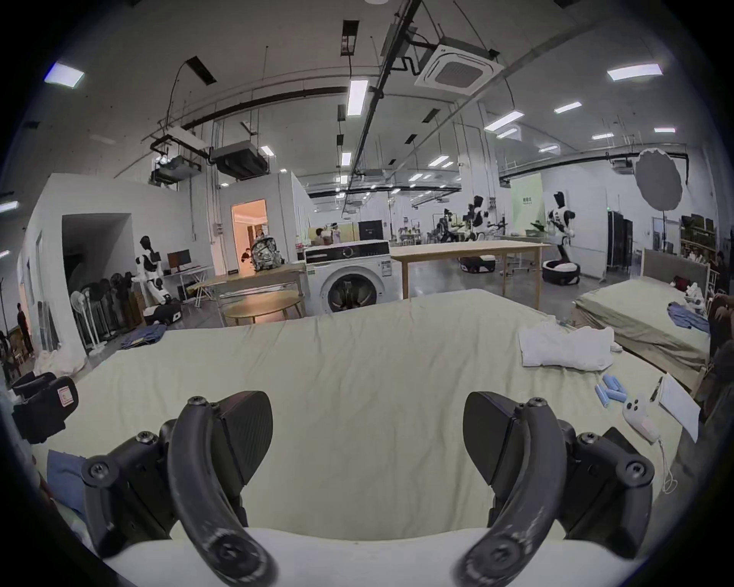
> What distance is the spot at pixel (362, 125) from the camera at?
a: 13.3 metres b: 6.6 metres
b
> Quick one: how much further out is the spot at pixel (397, 192) than the spot at pixel (492, 245)?
a: 2.8 metres b: 5.9 metres
b
> distance from the spot at pixel (280, 125) to the spot at pixel (362, 125)?
a: 6.2 metres b: 3.0 metres
b
> Could you estimate how far the spot at pixel (410, 396) is from the camera?
a: 0.2 metres b: 0.4 metres
b
